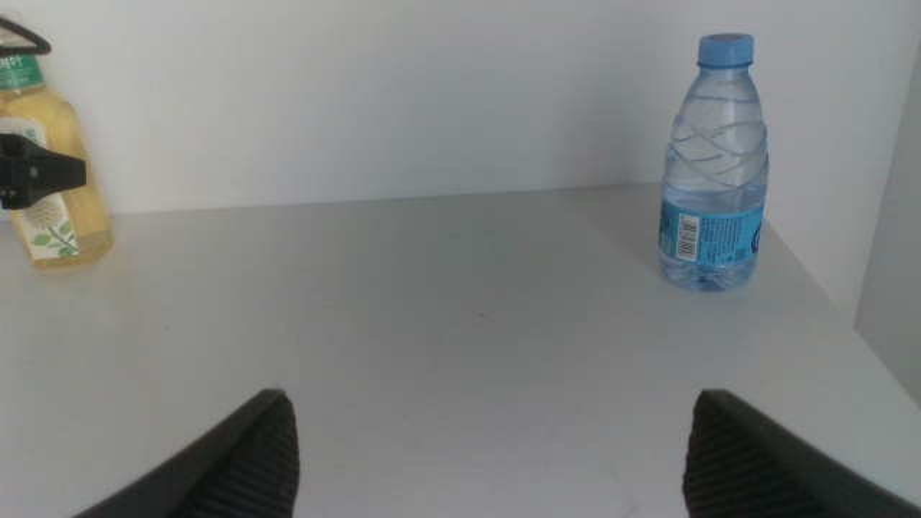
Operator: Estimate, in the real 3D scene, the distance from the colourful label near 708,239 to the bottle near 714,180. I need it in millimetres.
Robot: Straight line: 38 mm.
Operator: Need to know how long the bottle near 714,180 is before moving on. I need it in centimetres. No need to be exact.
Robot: Roughly 16 cm at its longest.
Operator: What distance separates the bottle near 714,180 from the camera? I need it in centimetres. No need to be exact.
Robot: I'd estimate 41 cm.
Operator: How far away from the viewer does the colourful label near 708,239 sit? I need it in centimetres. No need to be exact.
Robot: The camera is 42 cm from the colourful label near 708,239.
